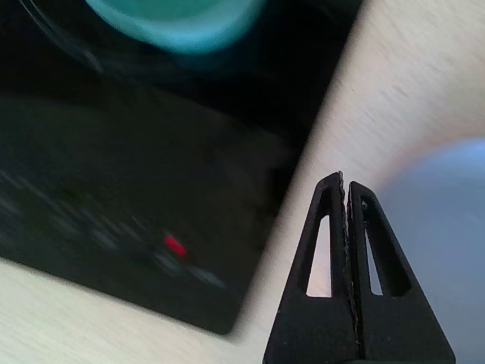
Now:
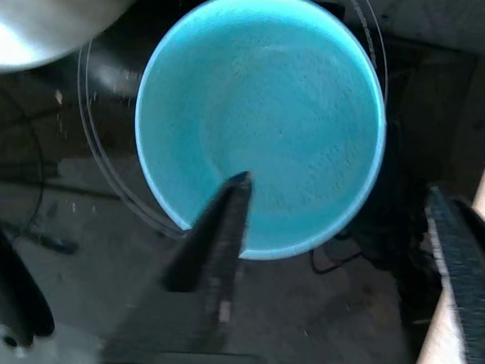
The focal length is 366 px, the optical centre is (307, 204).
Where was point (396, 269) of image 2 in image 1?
[279, 119]
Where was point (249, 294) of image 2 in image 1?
[151, 135]
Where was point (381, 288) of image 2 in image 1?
[266, 135]
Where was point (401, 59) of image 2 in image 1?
out of view
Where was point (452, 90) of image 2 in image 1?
out of view
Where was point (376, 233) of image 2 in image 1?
[265, 86]
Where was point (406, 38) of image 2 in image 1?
out of view
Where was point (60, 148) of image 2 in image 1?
out of view
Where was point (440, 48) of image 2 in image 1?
out of view
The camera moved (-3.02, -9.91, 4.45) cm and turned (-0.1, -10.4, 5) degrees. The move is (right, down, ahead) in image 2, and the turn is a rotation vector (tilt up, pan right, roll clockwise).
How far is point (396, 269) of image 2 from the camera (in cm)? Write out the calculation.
Same point in image 1: (279, 119)
Lens distortion: small
Corrected for the turn = (279, 119) rotated by (0.1, 10.4, -5) degrees = (338, 118)
Shift in y = 118 − 269 = -151 px
Pixels from centre = 118 − 204 = -86 px
Depth = (focal length × move down − pixels from centre × move ahead) ÷ shift = (366 × (-9.91) − (-86) × 4.45) ÷ (-151) = (-3627.06 − (-382.7)) ÷ (-151) = -3244.36 ÷ (-151) = 21.5 cm
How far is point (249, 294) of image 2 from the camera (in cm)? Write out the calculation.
Same point in image 1: (151, 135)
Lens distortion: small
Corrected for the turn = (151, 135) rotated by (0.1, 10.4, -5) degrees = (220, 149)
Shift in y = 149 − 294 = -145 px
Pixels from centre = 149 − 204 = -55 px
Depth = (focal length × move down − pixels from centre × move ahead) ÷ shift = (366 × (-9.91) − (-55) × 4.45) ÷ (-145) = (-3627.06 − (-244.75)) ÷ (-145) = -3382.31 ÷ (-145) = 23.3 cm
